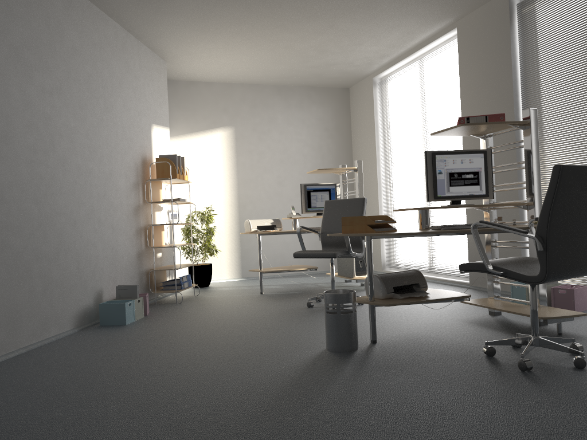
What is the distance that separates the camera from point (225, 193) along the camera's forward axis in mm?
7645

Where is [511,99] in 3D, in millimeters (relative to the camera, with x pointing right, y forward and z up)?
(2130, 4964, 1173)

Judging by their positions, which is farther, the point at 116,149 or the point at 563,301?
the point at 116,149

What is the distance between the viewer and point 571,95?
4.40 metres

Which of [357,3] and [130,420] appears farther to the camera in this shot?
[357,3]

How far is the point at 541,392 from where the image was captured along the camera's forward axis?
231cm

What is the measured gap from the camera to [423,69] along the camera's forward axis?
256 inches

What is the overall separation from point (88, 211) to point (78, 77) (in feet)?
3.91

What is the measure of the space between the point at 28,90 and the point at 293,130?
466 cm

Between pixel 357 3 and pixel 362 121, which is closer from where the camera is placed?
pixel 357 3

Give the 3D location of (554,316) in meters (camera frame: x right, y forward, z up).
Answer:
(1.69, 3.29, -0.63)

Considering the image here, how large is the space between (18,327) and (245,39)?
13.0 ft

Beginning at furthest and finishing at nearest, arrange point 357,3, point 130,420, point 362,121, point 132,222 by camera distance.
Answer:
point 362,121 → point 132,222 → point 357,3 → point 130,420

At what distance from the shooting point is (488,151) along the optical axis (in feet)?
12.5

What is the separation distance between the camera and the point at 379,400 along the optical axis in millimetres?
2310

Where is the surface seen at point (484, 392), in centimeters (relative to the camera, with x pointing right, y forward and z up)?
(88, 234, -80)

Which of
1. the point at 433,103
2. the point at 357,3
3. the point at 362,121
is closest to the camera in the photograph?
the point at 357,3

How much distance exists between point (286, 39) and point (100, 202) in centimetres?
289

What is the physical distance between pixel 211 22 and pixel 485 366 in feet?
14.3

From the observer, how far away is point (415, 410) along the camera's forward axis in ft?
7.11

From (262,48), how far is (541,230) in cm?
460

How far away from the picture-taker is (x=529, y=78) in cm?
482

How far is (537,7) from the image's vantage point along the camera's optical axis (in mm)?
4701
